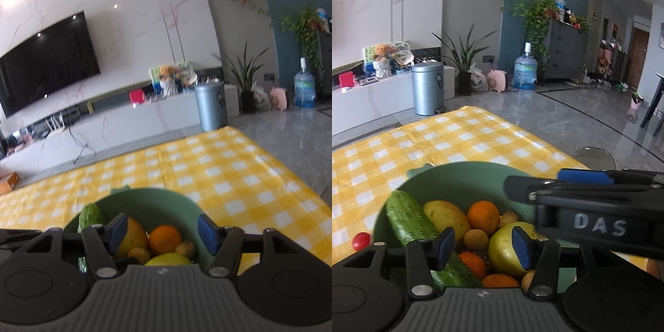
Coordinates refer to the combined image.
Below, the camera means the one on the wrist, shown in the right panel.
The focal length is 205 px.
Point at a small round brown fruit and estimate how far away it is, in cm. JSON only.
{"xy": [475, 240], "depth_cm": 21.3}
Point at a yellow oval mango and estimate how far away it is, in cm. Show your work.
Pixel: (446, 219)
Edge pixels: (428, 201), (465, 234)
Span in pixels = sqrt((465 - 428)^2 + (234 - 201)^2) = 50 px
Physical span: about 5.5 cm
Depth = focal length * physical span / span in pixels = 205 * 5.5 / 50 = 22.6 cm
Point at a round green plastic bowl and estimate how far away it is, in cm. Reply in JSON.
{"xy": [454, 178], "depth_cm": 25.3}
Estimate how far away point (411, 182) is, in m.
0.22
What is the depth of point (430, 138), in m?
0.45
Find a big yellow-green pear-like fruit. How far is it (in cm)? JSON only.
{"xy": [506, 253], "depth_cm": 19.3}
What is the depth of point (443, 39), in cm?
160.1
